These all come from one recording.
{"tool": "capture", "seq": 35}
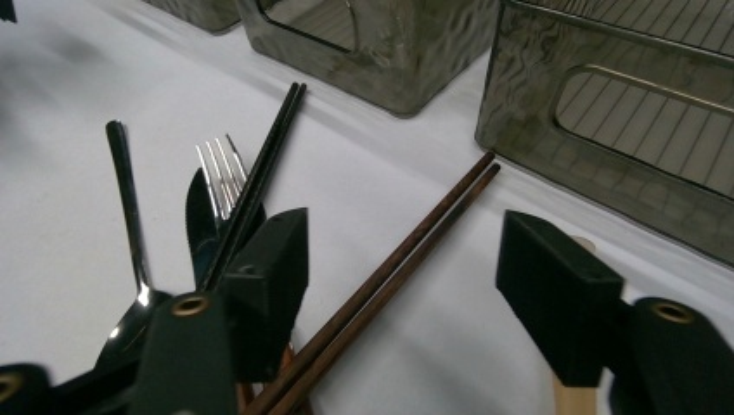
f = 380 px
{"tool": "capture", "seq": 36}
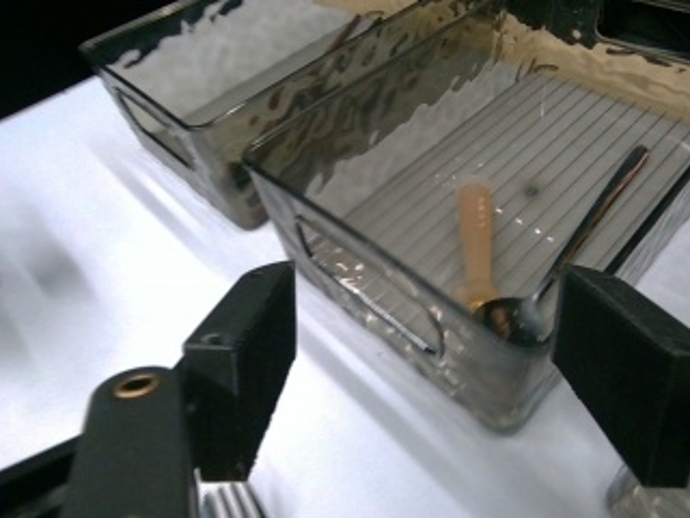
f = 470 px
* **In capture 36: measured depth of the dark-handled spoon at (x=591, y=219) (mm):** 249
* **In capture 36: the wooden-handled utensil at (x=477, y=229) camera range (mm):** 256
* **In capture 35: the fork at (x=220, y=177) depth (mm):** 206
